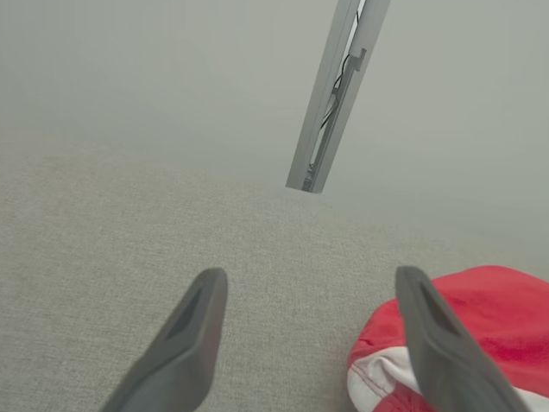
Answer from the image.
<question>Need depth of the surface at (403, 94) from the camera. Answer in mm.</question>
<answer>About 717 mm.</answer>
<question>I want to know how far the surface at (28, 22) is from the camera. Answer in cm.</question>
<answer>About 67.2 cm.</answer>
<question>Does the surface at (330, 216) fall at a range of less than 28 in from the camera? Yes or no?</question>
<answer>Yes.</answer>
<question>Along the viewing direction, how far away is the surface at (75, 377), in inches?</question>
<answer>About 8.1 in.</answer>
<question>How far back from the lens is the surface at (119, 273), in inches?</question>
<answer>About 10.9 in.</answer>
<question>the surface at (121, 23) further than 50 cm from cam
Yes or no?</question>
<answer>Yes.</answer>
